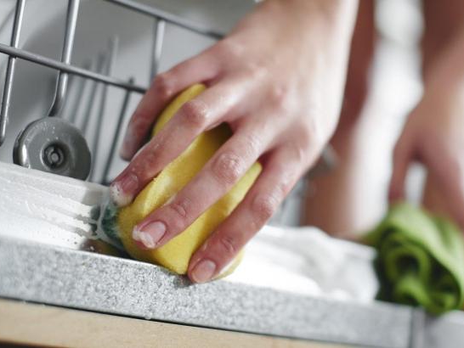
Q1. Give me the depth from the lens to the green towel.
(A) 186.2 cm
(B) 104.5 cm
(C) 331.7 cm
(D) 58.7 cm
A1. D

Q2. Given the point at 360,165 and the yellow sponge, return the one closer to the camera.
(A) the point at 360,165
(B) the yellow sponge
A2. B

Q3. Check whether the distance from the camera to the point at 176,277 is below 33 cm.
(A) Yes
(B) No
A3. B

